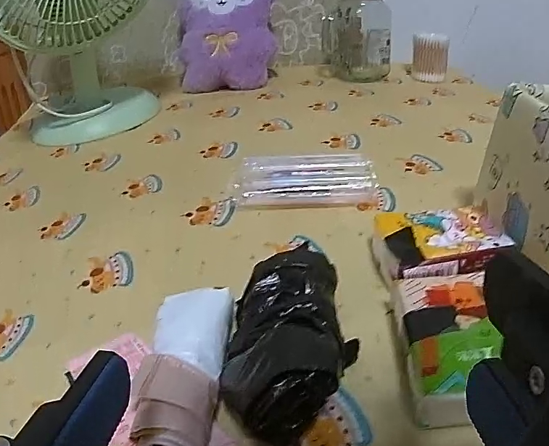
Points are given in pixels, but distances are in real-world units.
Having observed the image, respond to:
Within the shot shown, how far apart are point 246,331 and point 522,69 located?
0.841 meters

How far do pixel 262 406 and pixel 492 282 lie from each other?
0.088 meters

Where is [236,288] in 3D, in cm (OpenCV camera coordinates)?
(-2.2, 3.7, 25.0)

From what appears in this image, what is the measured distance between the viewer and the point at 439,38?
1.948 ft

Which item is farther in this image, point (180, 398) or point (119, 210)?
point (119, 210)

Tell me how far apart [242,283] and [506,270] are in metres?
0.179

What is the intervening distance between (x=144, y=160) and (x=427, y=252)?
0.944 ft

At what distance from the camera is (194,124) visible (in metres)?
0.496

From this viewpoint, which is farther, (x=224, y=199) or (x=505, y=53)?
(x=505, y=53)

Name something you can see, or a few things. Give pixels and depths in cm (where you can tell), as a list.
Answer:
- purple plush (225,18): 56.5 cm
- clear pen pack (307,178)
- cotton-swab cup (429,58): 60.9 cm
- colourful box (443,240): 23.9 cm
- glass jar (362,34)
- green tissue pack (443,348): 16.8 cm

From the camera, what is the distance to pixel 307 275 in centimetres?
20.4

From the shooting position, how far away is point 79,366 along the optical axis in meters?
0.197

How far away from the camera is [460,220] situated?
249 mm

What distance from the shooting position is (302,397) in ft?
0.471

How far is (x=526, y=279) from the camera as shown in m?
0.083

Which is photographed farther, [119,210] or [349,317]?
[119,210]

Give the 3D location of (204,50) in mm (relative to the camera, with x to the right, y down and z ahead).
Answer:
(-97, -237, 578)

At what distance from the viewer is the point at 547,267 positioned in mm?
204
